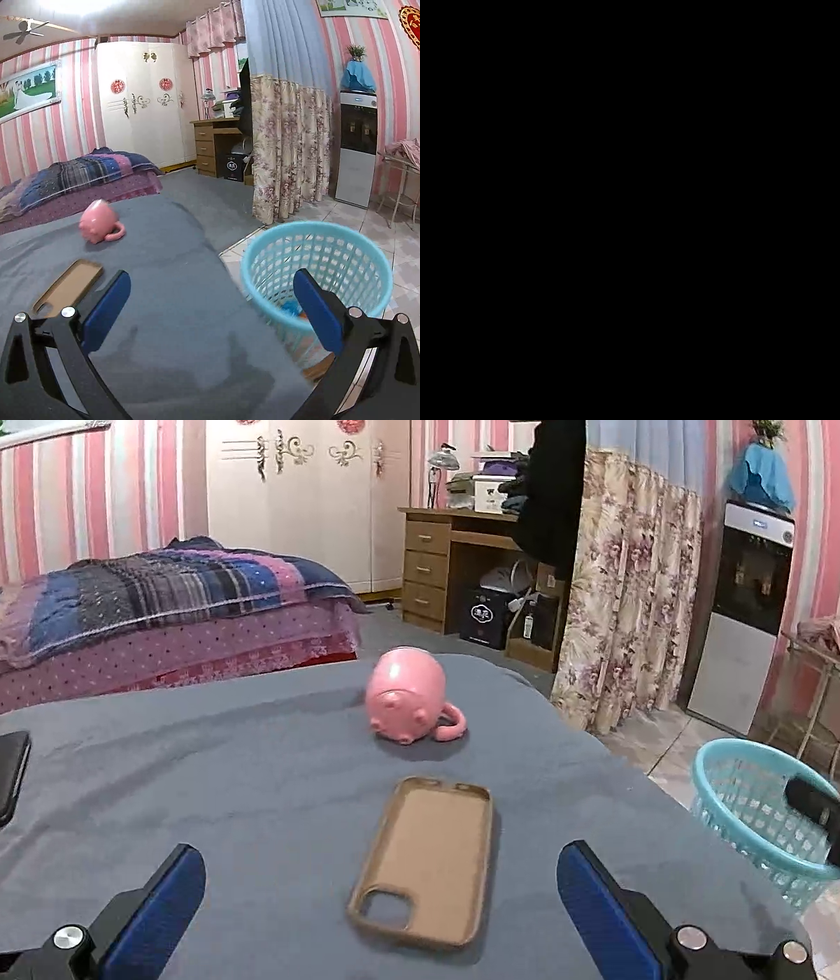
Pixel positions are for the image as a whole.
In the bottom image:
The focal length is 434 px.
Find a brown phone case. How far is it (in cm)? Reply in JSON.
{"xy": [428, 856], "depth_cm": 27.6}
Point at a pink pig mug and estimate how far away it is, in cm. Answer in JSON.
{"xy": [410, 706], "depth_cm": 37.9}
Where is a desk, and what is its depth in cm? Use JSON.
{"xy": [449, 562], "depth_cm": 227.7}
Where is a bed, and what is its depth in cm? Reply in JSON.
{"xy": [99, 618], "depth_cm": 95.4}
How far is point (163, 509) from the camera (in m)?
2.462
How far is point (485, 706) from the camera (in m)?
0.476
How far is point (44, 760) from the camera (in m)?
0.343
